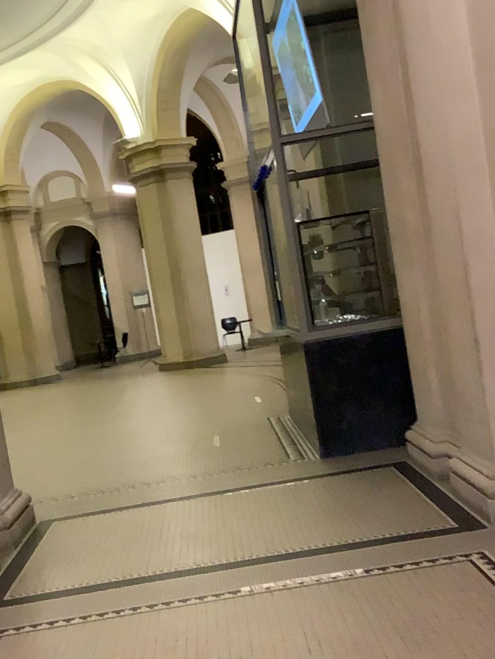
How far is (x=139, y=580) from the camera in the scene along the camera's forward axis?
437cm

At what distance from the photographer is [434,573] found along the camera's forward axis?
3912mm

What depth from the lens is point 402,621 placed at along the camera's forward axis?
135 inches

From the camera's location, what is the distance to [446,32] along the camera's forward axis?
176 inches

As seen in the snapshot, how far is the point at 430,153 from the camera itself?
4732mm

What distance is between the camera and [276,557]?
14.6 ft

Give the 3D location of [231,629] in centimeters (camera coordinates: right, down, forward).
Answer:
(-6, 126, 360)

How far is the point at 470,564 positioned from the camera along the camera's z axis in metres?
3.93

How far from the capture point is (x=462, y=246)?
4.57 m

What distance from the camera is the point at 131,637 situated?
12.0ft
